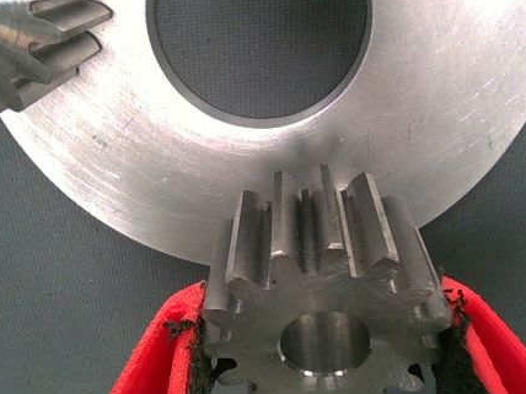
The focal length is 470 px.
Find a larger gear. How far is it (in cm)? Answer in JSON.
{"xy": [325, 306], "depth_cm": 7.5}
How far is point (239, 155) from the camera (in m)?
0.120
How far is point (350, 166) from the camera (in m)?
0.120
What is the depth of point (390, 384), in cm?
8.4
